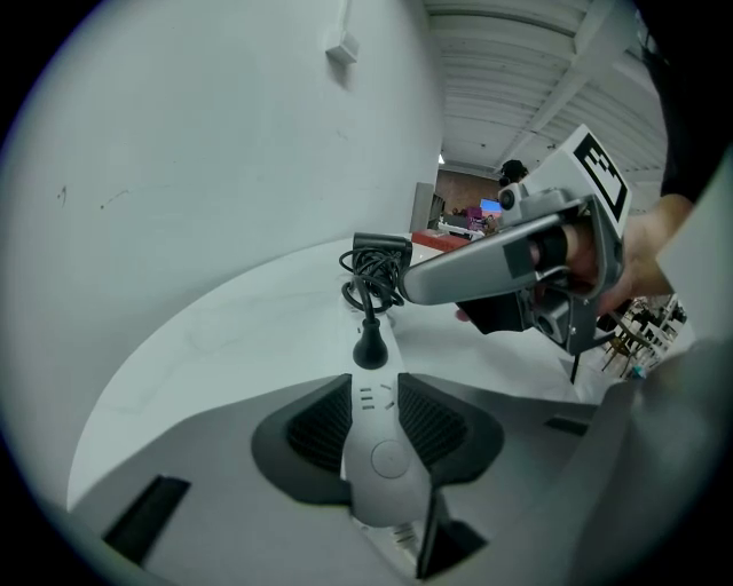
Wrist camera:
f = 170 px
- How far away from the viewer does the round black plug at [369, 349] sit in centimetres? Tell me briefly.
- Roughly 13 centimetres from the viewpoint.
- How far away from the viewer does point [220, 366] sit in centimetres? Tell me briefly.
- Roughly 14 centimetres from the viewpoint.
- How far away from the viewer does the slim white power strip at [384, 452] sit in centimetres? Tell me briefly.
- Roughly 9 centimetres from the viewpoint.
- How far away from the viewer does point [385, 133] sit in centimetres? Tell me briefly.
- Roughly 57 centimetres from the viewpoint.
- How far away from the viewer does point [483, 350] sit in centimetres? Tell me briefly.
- Roughly 18 centimetres from the viewpoint.
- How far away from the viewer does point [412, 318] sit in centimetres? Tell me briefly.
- Roughly 23 centimetres from the viewpoint.
